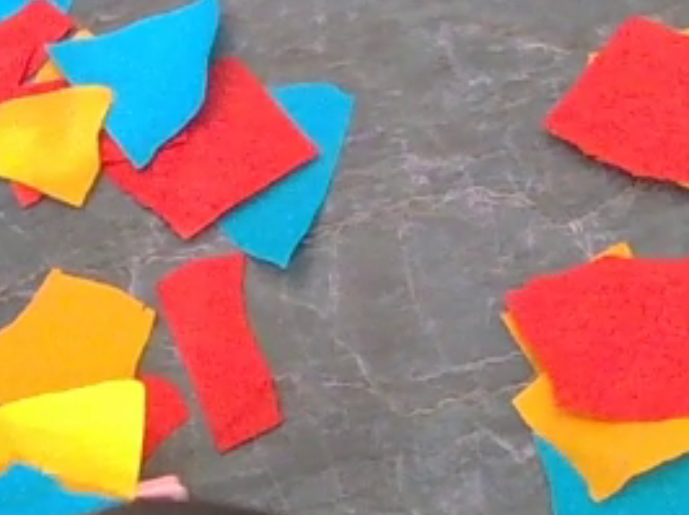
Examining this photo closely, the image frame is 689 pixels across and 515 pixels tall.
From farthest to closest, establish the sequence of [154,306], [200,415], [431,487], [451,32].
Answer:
[451,32] → [154,306] → [200,415] → [431,487]

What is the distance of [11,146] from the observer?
0.38 meters

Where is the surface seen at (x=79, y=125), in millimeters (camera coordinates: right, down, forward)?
(-102, -51, 380)

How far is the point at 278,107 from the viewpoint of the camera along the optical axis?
371 millimetres

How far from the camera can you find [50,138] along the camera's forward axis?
37.9 cm

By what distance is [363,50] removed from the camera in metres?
0.38

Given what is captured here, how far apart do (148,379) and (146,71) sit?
129mm

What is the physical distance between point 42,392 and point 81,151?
9.9 centimetres

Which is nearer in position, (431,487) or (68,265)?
(431,487)

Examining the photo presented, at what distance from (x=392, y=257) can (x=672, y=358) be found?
0.09m

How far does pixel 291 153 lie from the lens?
0.36m

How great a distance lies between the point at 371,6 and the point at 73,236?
5.63 inches

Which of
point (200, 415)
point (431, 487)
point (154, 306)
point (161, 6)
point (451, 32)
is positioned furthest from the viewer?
point (161, 6)

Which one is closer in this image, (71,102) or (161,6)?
(71,102)

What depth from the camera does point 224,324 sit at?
1.073 feet

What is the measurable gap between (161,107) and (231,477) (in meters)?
0.15

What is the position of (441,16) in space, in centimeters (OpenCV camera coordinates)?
(3.4, -8.8, 38.3)

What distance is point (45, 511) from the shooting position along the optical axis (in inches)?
11.78

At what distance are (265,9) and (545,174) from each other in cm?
13.7

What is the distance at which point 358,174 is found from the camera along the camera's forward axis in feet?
1.15

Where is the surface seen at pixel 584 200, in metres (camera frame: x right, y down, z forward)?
(0.074, -0.018, 0.329)

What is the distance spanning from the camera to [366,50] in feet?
1.25

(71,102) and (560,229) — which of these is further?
(71,102)
